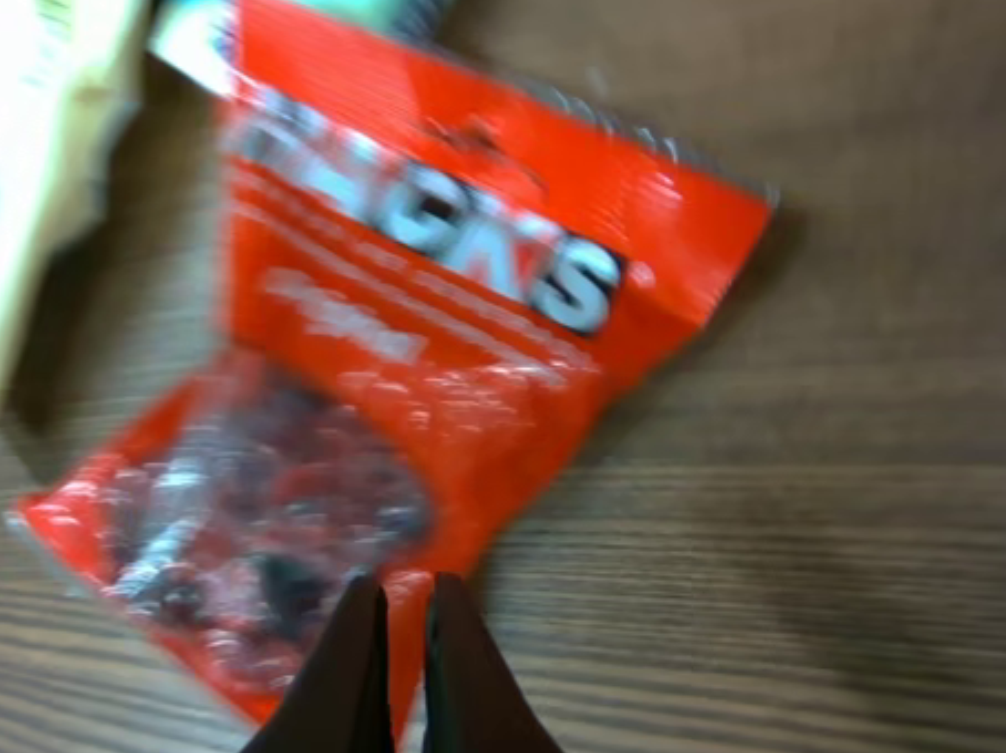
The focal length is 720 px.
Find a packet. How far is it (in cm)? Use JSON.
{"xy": [484, 255], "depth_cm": 14.0}
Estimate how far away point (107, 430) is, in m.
0.222
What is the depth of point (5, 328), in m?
0.194
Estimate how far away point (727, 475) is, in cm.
15.2
